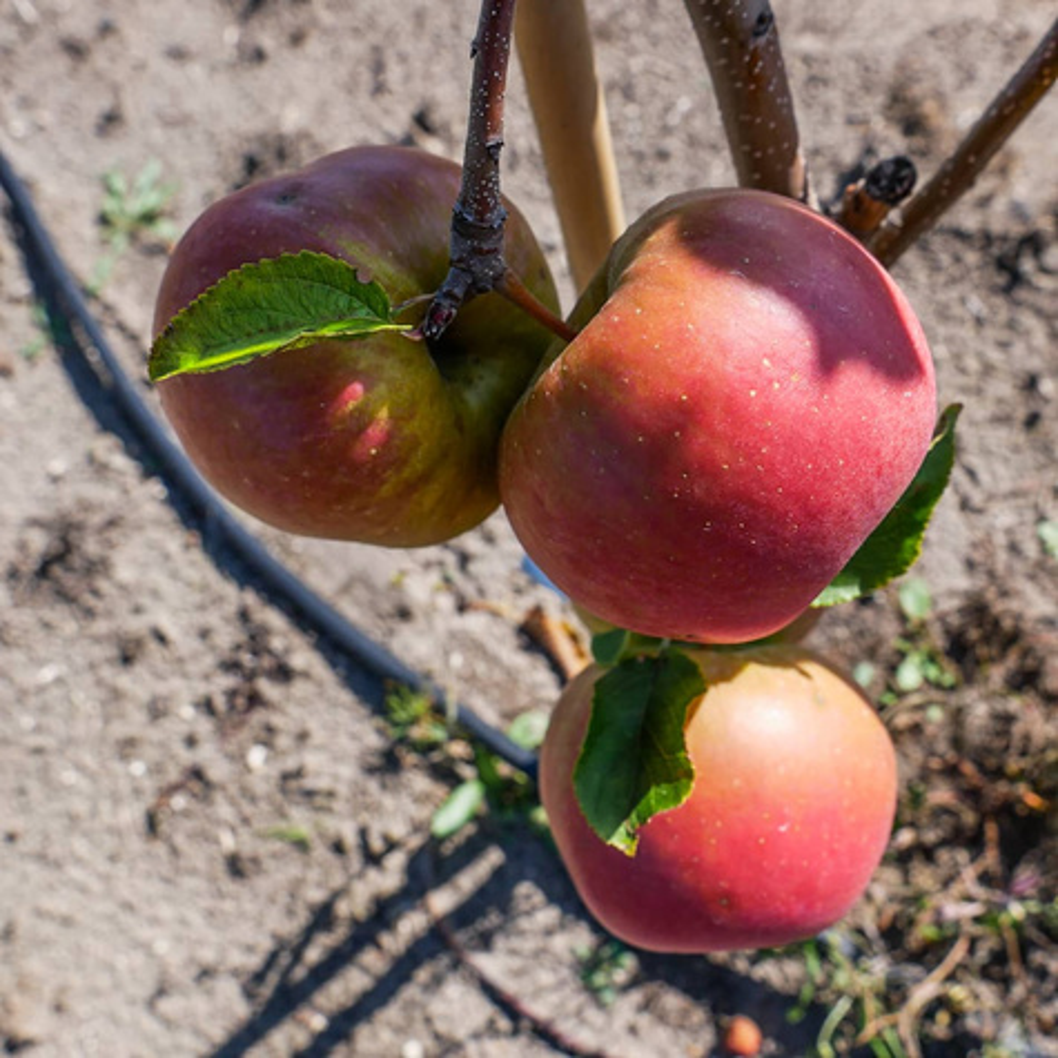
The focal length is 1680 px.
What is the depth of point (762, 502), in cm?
30.1
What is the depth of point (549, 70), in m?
0.370
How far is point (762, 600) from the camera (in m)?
0.316
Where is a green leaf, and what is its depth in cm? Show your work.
Position in the image: (270, 315)
Edges: (152, 348), (379, 286)
Apparent size = √((379 - 152)² + (348 - 286)²) = 235 px
Physical size ≈ 4.0 cm
Depth = focal length × physical size / apparent size = 1680 × 4.0 / 235 = 28.6 cm
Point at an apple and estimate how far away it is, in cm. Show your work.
Position in the image: (718, 422)
Edges: (598, 613), (843, 234)
Apparent size = √((843 - 598)² + (613 - 234)²) = 451 px
Physical size ≈ 8.2 cm
Depth = focal length × physical size / apparent size = 1680 × 8.2 / 451 = 30.5 cm
